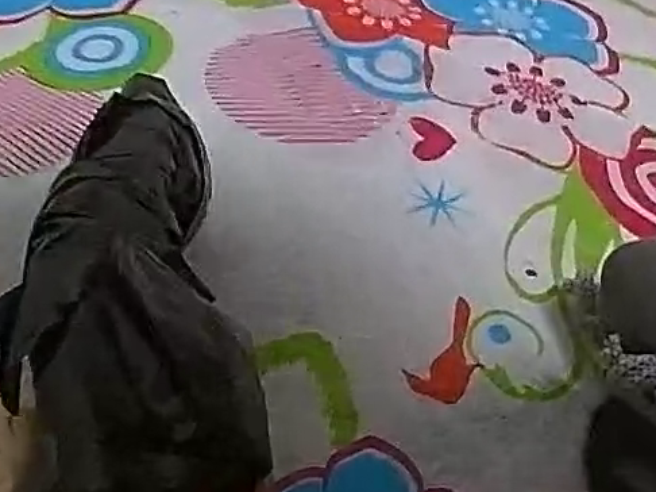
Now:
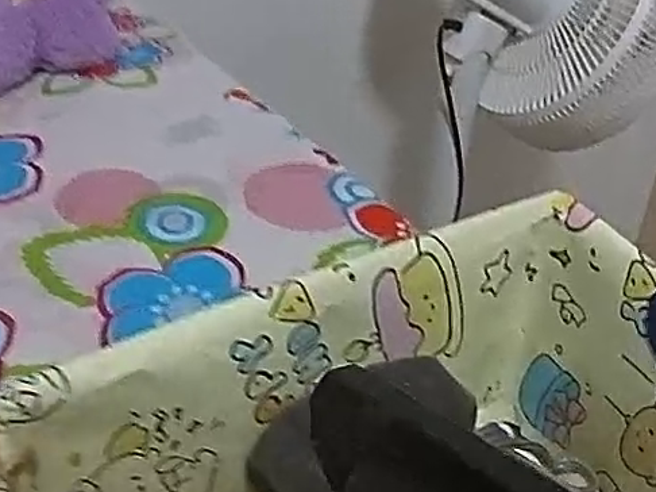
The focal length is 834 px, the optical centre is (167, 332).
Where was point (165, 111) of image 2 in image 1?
out of view
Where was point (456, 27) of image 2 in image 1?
out of view
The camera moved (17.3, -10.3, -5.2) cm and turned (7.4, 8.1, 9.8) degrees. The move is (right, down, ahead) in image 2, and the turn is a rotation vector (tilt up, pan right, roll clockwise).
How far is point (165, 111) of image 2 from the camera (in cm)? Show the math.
Same point in image 1: out of view, so can't triangulate
Estimated depth: about 49.1 cm
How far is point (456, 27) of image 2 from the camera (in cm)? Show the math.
Same point in image 1: out of view, so can't triangulate
Estimated depth: about 67.4 cm
